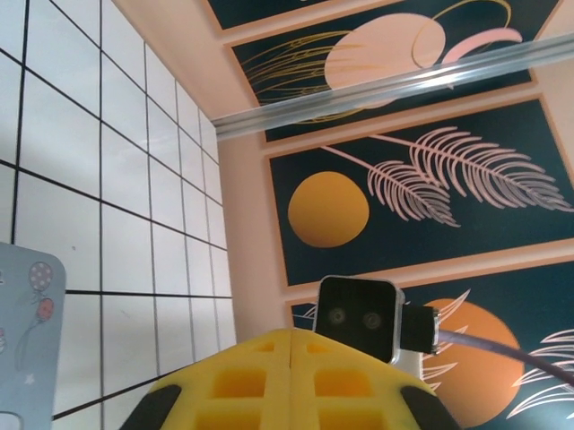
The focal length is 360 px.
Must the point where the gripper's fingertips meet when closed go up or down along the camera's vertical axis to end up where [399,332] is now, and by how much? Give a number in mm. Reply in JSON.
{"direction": "down", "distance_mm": 24}

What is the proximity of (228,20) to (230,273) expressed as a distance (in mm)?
482

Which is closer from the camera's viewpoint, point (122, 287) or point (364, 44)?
point (122, 287)

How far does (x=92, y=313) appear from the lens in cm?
34.3

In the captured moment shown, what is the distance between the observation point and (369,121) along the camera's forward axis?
0.825 meters

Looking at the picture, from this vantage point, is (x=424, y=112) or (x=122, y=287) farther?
(x=424, y=112)

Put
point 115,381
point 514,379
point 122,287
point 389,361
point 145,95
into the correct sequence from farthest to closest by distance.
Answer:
point 514,379 → point 145,95 → point 122,287 → point 115,381 → point 389,361

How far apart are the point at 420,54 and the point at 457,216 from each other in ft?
1.156

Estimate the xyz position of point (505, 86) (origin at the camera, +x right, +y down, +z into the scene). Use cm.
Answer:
(48.7, -28.9, 77.6)

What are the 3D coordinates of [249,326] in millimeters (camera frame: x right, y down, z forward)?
(-75, 231, 748)

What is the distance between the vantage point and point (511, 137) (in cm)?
74.9

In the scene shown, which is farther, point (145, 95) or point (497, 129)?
point (497, 129)

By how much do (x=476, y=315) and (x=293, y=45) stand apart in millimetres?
631

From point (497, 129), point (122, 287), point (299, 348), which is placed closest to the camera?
point (299, 348)

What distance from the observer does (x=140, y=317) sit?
1.364 ft

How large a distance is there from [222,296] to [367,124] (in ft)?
1.644

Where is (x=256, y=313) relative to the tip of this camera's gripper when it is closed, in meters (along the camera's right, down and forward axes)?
(-0.062, 0.173, 0.663)

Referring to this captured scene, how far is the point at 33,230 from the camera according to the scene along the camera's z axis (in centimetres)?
29.5

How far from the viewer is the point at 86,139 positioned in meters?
0.381

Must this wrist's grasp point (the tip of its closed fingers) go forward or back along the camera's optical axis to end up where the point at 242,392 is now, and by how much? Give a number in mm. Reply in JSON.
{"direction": "back", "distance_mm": 21}

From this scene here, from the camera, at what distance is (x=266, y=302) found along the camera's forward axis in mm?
764

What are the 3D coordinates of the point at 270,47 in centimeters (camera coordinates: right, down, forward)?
(-2.8, -32.1, 67.1)

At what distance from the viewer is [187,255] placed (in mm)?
572

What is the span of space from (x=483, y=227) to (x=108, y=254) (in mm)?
686

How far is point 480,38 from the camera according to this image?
72.3cm

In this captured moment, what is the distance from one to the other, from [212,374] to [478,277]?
29.62 inches

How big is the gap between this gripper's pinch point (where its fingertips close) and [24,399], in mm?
175
